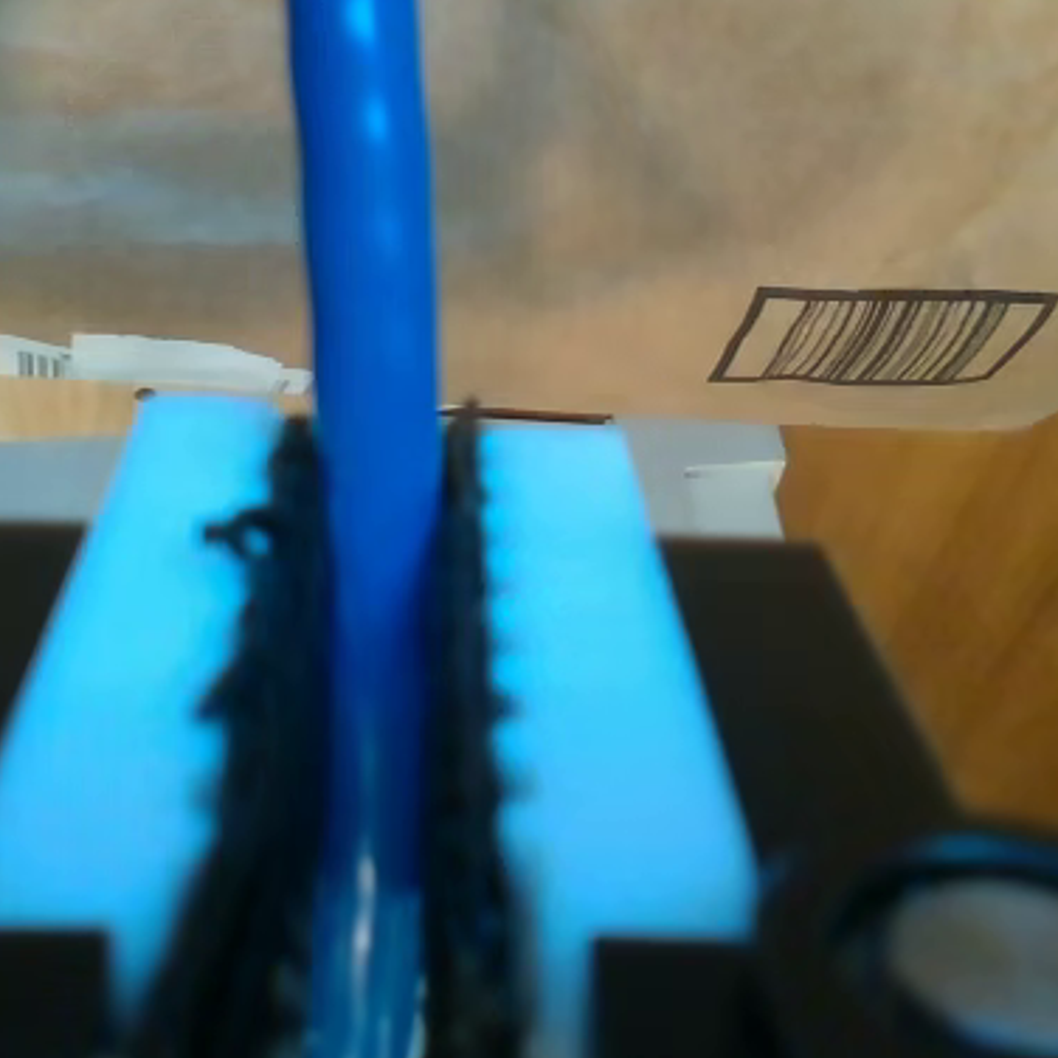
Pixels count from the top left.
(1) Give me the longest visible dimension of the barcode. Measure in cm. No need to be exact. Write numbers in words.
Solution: seven centimetres
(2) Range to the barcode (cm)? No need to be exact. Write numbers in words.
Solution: thirty-nine centimetres
